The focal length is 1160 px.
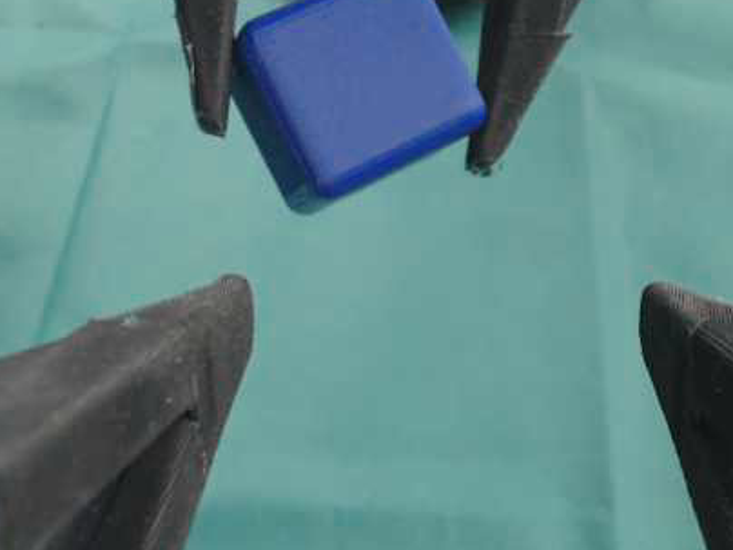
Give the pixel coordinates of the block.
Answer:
(358, 73)

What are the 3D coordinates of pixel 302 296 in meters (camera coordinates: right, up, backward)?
(-0.028, -0.010, -0.509)

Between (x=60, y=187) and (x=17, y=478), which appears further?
(x=60, y=187)

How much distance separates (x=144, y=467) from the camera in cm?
13.9

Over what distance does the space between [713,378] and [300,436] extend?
1.128ft

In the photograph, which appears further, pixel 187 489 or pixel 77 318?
pixel 77 318

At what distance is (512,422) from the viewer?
1.546ft

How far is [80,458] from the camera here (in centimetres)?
10.5

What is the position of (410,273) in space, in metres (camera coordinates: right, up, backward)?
(0.020, 0.001, -0.517)

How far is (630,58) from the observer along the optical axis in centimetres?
60.8

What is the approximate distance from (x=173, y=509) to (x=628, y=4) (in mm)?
553

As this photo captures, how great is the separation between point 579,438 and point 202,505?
0.500 feet

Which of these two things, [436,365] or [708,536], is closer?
[708,536]

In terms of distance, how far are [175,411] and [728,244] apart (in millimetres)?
444

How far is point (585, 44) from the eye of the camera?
0.615m

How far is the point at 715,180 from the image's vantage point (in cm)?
55.7

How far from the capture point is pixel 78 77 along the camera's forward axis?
587mm

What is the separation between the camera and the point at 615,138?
0.572 meters
